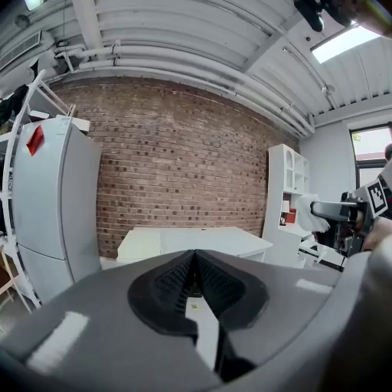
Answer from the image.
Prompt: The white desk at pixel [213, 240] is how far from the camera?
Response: around 0.99 meters

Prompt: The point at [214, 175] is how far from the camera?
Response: around 1.35 meters

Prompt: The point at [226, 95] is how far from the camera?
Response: around 1.36 meters

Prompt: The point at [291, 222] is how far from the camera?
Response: around 1.69 meters

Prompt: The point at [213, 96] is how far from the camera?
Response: around 1.31 meters

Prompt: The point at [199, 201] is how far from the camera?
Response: around 1.31 meters

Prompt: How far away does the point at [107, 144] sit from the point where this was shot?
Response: around 0.95 meters

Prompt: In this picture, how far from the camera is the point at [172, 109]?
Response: around 1.14 meters

